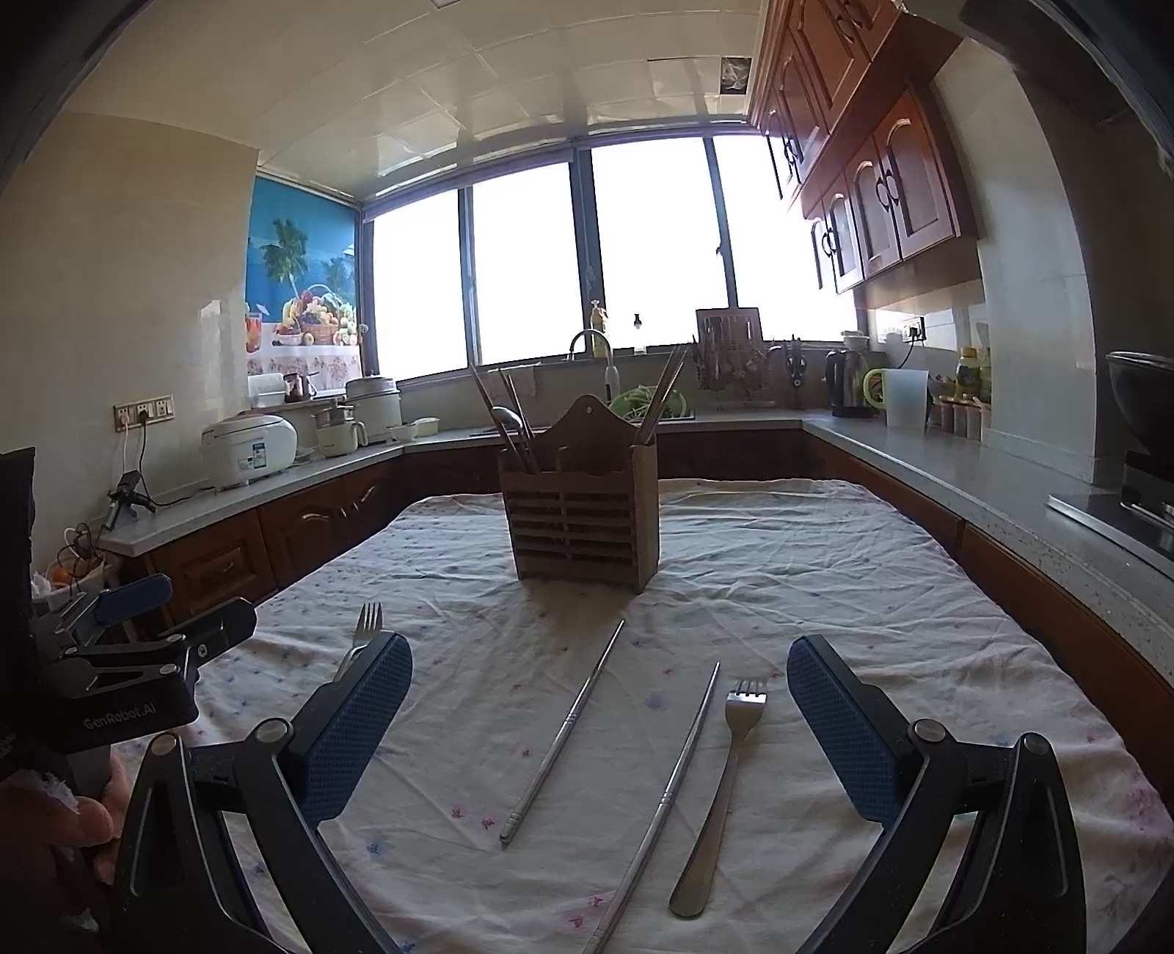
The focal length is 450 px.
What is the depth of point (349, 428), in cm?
153.6
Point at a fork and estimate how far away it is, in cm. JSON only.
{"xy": [748, 697], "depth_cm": 23.7}
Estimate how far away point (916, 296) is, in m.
1.220
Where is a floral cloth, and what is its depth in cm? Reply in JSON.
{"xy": [760, 564], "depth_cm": 44.3}
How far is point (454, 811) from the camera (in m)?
0.183
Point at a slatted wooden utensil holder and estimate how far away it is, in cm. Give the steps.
Position in the image: (585, 518)
Endpoints: (578, 398), (578, 580)
Apparent size = 580 - 398 = 182 px
Real size ≈ 18.7 cm
Distance = focal length × real size / apparent size = 450 × 18.7 / 182 = 46.2 cm
